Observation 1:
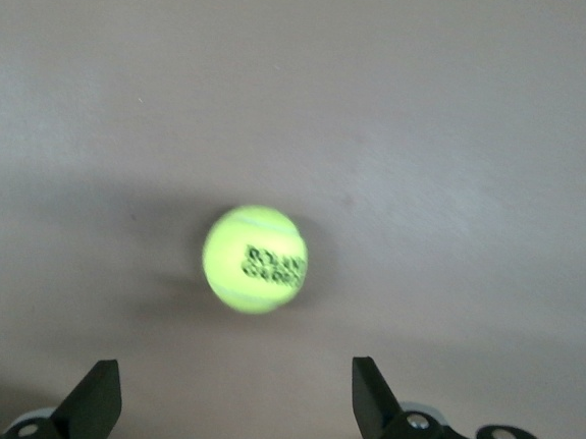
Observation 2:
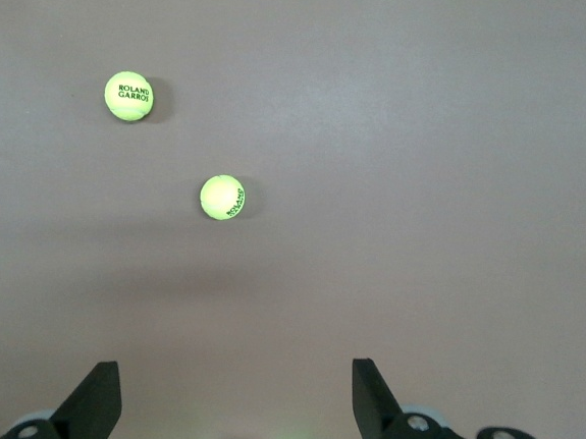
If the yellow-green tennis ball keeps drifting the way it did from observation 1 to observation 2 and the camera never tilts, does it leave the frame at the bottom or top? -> top
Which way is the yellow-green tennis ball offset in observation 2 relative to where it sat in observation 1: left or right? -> left
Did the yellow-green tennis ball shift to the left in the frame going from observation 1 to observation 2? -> yes
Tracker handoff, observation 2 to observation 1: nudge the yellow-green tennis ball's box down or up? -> down
